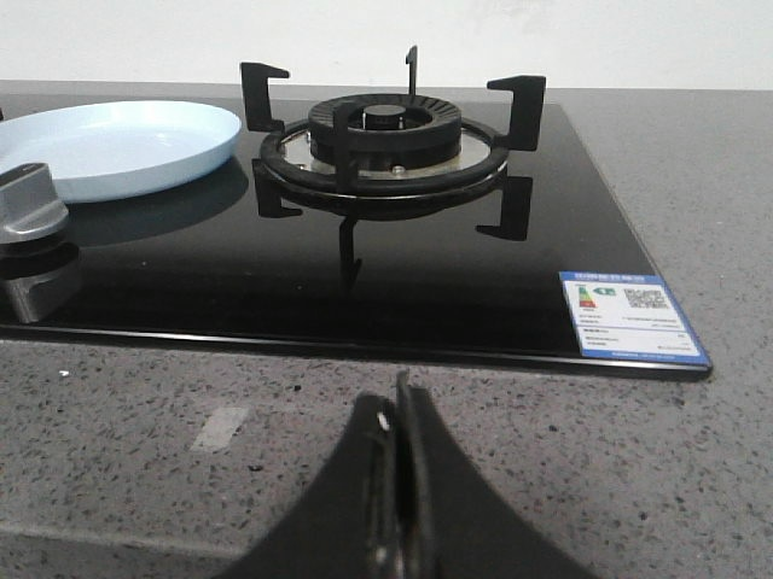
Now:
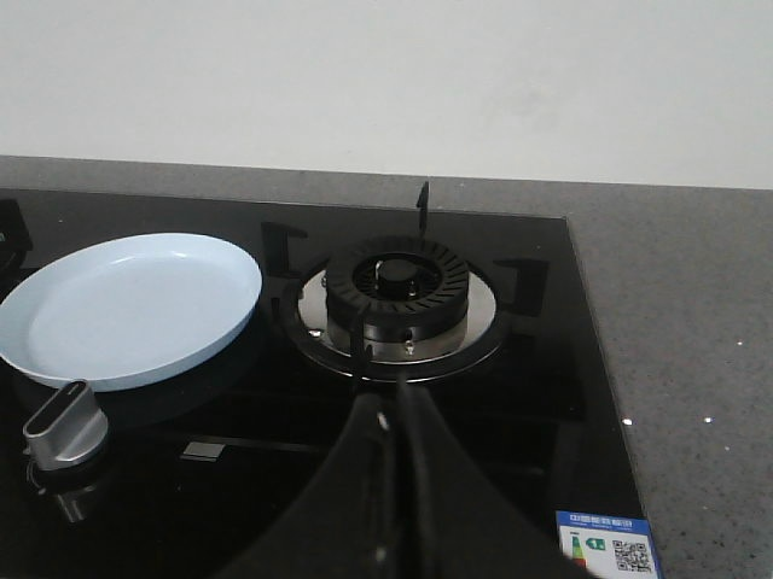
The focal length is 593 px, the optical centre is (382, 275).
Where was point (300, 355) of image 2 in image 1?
[281, 183]
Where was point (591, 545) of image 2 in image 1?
[599, 292]
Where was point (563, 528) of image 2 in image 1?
[568, 283]
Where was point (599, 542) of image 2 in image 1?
[609, 290]
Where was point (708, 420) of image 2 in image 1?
[720, 223]
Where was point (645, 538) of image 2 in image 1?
[659, 287]
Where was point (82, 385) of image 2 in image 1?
[38, 165]
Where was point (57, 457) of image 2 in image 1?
[7, 227]
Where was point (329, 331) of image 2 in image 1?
[313, 165]
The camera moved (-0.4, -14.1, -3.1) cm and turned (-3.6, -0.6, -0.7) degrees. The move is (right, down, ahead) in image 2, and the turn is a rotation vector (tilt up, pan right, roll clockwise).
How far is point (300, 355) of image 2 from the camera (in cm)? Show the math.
Match in image 1: (281, 183)
Lens distortion: small
Corrected for the turn = (281, 183) rotated by (3.6, 0.6, 0.7) degrees = (288, 143)
Disparity in y = 143 - 355 = -212 px
Pixels from centre = 143 - 275 = -132 px
Depth = (focal length * move down - pixels from centre * move ahead) / disparity = (593 * (-14.1) - (-132) * (-3.1)) / (-212) = (-8361.3 - 409.2) / (-212) = -8770.5 / (-212) = 41.4 cm
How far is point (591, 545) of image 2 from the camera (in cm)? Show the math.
Match in image 1: (599, 292)
Lens distortion: small
Corrected for the turn = (599, 292) rotated by (3.6, 0.6, 0.7) degrees = (606, 257)
Disparity in y = 257 - 545 = -288 px
Pixels from centre = 257 - 275 = -18 px
Depth = (focal length * move down - pixels from centre * move ahead) / disparity = (593 * (-14.1) - (-18) * (-3.1)) / (-288) = (-8361.3 - 55.8) / (-288) = -8417.1 / (-288) = 29.2 cm
